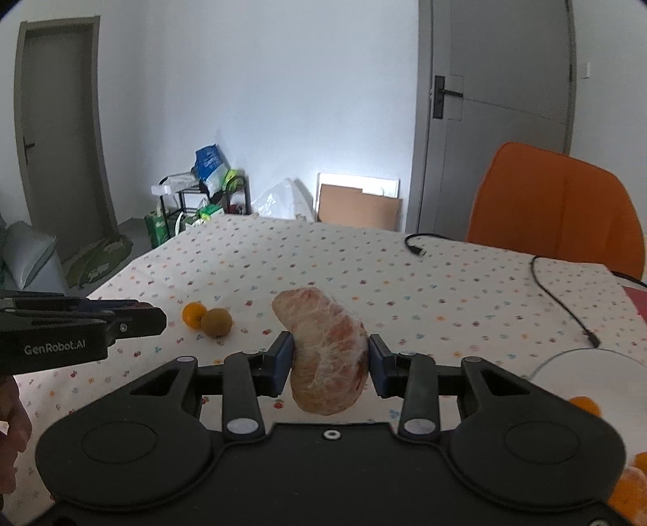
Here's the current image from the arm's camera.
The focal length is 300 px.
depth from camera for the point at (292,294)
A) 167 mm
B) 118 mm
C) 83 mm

A)

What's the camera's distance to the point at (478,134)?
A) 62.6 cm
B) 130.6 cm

B)

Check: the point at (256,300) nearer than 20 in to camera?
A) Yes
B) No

A)

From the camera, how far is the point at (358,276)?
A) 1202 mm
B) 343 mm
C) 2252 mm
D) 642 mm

B)

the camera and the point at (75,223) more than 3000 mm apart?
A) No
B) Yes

A)

